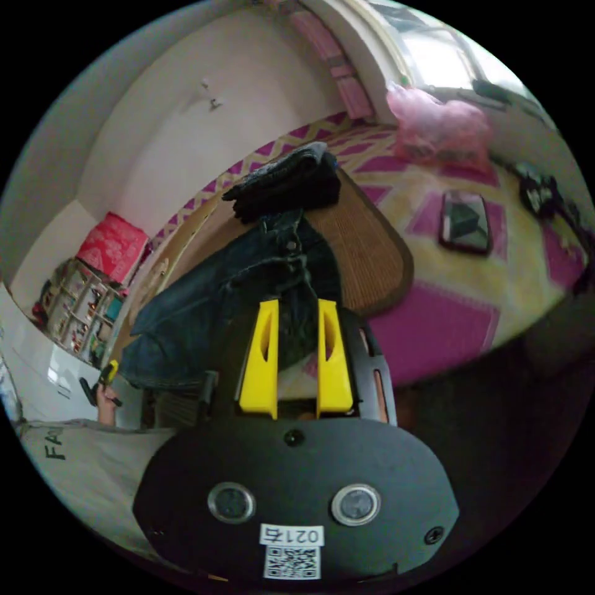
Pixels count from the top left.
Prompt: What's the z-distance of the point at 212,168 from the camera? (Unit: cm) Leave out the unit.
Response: 154

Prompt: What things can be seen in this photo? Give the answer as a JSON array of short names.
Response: ["dark jeans", "stack of folded dark clothes", "brown mat", "patterned bed cover", "pink plastic bag", "dark-rimmed rectangular object", "red patterned cloth", "yellow and black gripper", "window"]

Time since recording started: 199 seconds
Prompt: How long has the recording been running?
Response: The recording has been running for 199 seconds.

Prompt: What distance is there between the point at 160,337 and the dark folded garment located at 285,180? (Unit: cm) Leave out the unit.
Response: 65

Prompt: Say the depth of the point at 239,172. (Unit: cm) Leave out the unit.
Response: 164

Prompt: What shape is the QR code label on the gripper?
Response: The QR code label is square.

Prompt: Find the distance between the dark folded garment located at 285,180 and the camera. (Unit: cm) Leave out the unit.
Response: 44

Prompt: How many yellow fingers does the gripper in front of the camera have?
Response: Two yellow fingers

